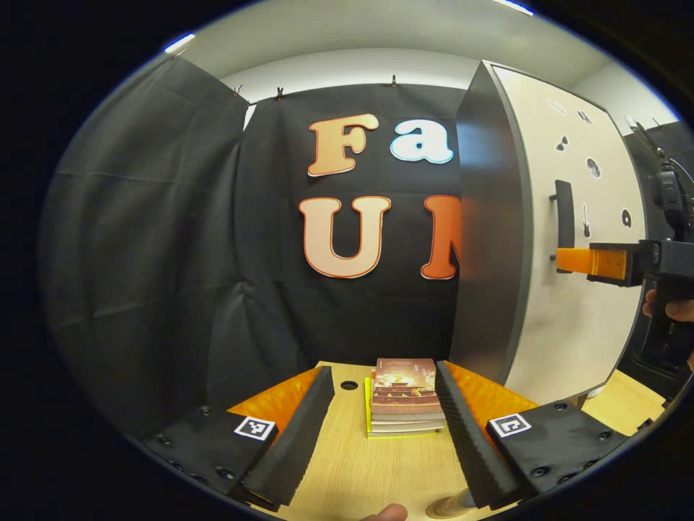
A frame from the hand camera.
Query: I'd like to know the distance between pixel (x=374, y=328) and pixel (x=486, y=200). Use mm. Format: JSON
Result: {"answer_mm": 621}
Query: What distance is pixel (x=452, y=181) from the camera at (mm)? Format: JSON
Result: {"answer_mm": 718}
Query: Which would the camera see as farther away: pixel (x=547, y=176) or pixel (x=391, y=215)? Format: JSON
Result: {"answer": "pixel (x=391, y=215)"}
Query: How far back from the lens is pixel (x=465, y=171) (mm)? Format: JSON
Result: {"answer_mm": 534}
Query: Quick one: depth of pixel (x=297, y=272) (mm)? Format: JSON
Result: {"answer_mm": 881}
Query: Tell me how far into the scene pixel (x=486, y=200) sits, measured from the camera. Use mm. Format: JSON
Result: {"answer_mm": 402}
